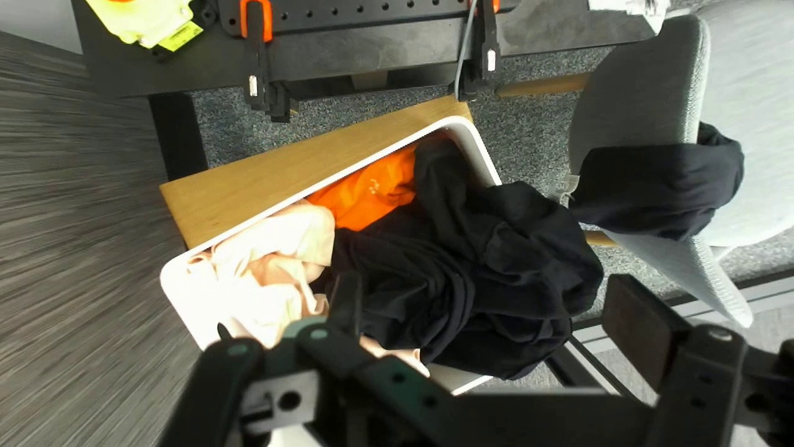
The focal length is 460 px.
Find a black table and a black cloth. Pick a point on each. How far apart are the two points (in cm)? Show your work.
Black table: at (384, 53), depth ≈ 47.1 cm
Black cloth: at (657, 185), depth ≈ 53.4 cm
Offset across the image ≈ 34.4 cm
Depth offset = 53.4 − 47.1 = 6.3 cm
Total distance = √(offset across the image² + depth offset²) = √(34.4² + 6.3²) = 35.0 cm
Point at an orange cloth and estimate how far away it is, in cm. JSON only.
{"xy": [372, 190], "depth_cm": 59.9}
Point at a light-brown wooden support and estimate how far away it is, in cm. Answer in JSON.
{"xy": [267, 180], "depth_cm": 62.8}
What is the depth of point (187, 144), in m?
1.156
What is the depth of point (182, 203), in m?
0.643
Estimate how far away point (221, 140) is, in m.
1.271
